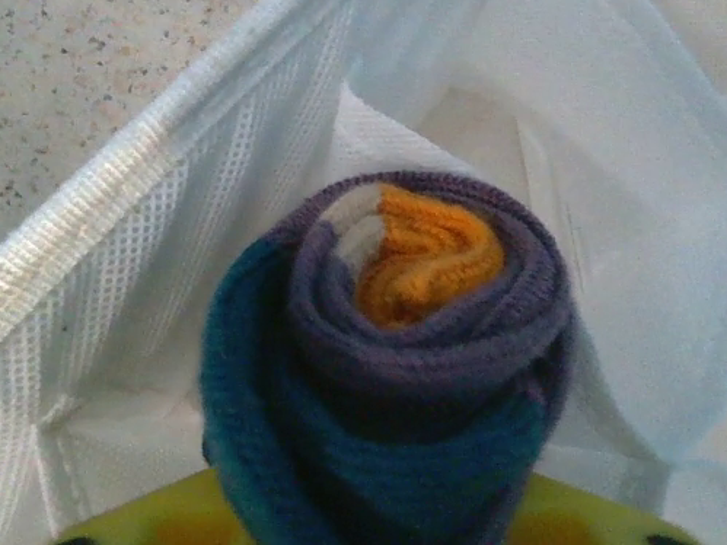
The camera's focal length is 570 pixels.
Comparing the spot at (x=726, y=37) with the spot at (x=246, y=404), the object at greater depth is the spot at (x=726, y=37).
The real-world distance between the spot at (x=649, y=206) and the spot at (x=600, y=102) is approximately 3.8 cm.
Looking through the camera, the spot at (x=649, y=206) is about 18.8 cm away.
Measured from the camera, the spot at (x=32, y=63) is 18.5 cm away.
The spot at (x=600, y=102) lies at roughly 18.3 cm from the camera.
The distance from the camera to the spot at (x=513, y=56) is 18.8 cm.
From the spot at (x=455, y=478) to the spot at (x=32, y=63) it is 19.4 cm.
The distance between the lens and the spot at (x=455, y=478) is 6.3 cm.
